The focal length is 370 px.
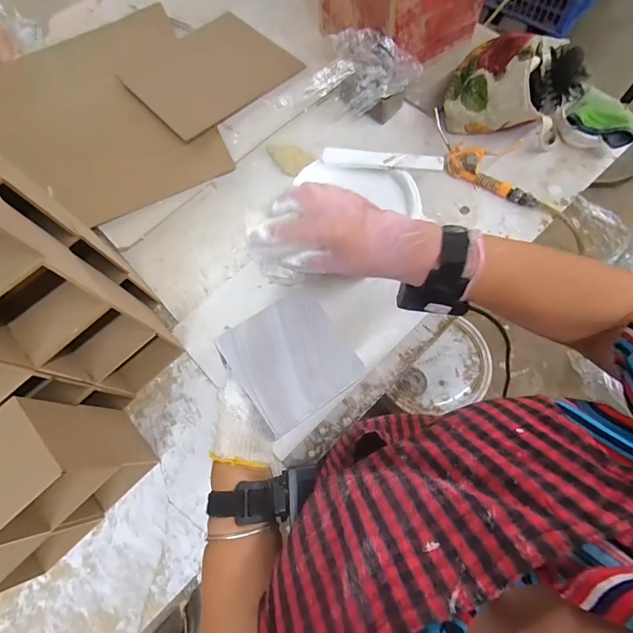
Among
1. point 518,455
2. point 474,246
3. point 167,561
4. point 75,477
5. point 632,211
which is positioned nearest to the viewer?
point 518,455

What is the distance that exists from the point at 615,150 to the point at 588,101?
0.343ft

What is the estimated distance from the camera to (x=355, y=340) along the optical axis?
24.76 inches

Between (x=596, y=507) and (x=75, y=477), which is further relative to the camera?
(x=75, y=477)

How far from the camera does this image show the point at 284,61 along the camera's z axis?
88.7 centimetres

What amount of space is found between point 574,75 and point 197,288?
2.603 ft

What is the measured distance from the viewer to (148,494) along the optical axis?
58.0cm

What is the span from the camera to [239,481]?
1.147 feet

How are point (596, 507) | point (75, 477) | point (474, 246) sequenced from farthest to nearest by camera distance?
point (75, 477) → point (474, 246) → point (596, 507)

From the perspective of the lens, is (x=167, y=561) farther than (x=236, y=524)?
Yes

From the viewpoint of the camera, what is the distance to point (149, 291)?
68.9 centimetres

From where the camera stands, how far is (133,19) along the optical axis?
0.947m

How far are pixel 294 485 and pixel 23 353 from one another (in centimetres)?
33.8

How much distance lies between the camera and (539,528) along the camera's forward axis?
18.8cm

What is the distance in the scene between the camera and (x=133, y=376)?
0.631 metres

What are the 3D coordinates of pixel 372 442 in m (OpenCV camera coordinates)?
(0.062, 0.139, 0.412)

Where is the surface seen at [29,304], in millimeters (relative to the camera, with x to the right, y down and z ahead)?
(-344, -14, 446)

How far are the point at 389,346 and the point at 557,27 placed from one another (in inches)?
69.71

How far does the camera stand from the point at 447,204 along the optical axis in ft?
2.317

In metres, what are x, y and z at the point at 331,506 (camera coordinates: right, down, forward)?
(0.012, 0.144, 0.283)

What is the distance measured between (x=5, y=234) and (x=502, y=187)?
729mm

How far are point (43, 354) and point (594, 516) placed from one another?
1.669 feet
